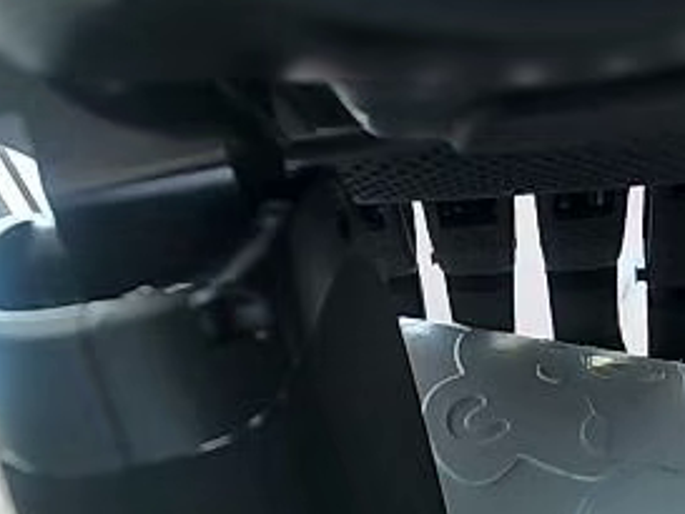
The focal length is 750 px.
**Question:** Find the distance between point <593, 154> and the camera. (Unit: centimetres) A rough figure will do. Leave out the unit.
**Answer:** 8

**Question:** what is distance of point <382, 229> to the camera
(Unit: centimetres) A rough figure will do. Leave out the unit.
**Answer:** 12

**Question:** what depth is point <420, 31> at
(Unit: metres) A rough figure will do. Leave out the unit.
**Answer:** 0.05

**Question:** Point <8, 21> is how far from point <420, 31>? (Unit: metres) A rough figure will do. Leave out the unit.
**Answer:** 0.03

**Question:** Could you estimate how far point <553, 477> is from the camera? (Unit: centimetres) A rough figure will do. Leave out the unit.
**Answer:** 9

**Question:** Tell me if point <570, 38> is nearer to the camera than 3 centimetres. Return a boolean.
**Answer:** false

